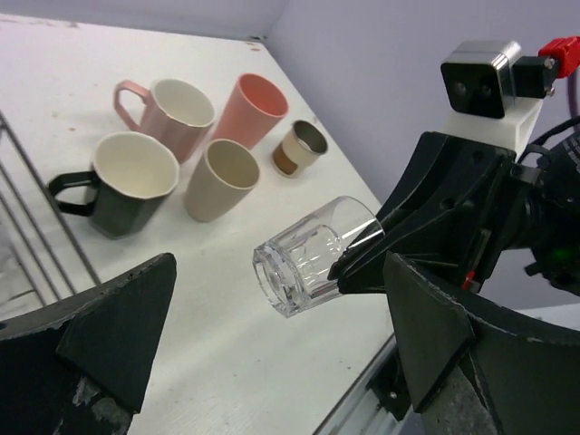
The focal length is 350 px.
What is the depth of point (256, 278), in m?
0.50
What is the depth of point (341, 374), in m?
0.50
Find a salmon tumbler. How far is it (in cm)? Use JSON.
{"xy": [253, 109], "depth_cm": 49.6}
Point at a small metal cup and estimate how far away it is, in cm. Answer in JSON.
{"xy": [301, 147], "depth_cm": 60.5}
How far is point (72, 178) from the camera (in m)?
0.32
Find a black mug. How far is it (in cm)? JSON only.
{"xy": [128, 185], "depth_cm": 35.7}
